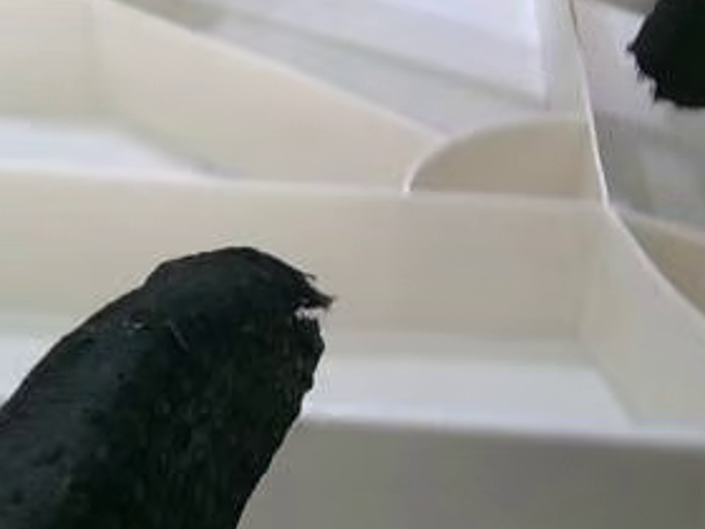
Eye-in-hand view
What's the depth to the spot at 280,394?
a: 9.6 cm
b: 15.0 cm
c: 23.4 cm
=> a
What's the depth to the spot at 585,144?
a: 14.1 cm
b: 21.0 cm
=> b
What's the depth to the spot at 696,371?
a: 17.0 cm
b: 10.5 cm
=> a
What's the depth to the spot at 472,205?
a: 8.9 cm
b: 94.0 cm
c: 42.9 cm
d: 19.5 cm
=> d
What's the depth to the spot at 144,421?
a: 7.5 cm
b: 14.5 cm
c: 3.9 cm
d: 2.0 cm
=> a
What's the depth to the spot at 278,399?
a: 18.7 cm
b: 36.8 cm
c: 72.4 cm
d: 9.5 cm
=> d
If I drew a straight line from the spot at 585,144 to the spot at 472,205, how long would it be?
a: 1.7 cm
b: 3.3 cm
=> b
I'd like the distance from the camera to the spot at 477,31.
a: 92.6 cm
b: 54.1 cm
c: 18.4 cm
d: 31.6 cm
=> d
